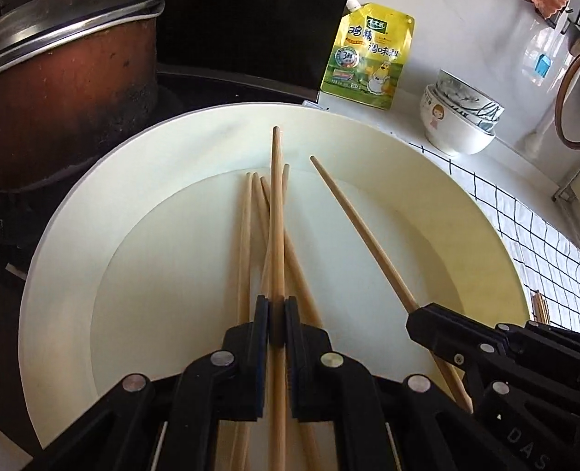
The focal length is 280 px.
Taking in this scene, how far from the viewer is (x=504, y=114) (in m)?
0.403

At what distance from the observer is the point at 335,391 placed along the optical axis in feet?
0.229

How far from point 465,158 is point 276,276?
45.4 centimetres

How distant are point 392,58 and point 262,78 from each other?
21.3 centimetres

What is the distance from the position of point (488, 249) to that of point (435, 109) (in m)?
0.264

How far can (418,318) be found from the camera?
0.427ft

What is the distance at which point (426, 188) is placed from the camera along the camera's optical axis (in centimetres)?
21.1

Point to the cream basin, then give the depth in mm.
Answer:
(483, 219), 179 mm

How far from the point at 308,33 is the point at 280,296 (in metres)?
0.356

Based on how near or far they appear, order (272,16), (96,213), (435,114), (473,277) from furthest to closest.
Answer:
(435,114) > (272,16) > (473,277) > (96,213)

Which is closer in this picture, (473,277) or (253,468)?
(253,468)

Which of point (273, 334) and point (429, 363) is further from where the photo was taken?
point (429, 363)

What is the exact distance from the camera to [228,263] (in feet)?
0.573

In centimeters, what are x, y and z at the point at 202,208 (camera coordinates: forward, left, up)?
(19.3, 6.2, 1.9)

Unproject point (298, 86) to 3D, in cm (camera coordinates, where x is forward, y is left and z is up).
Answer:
(38.2, -1.5, 22.3)

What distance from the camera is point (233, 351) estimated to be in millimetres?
84

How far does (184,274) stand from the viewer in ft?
0.534

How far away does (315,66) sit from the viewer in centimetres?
35.2
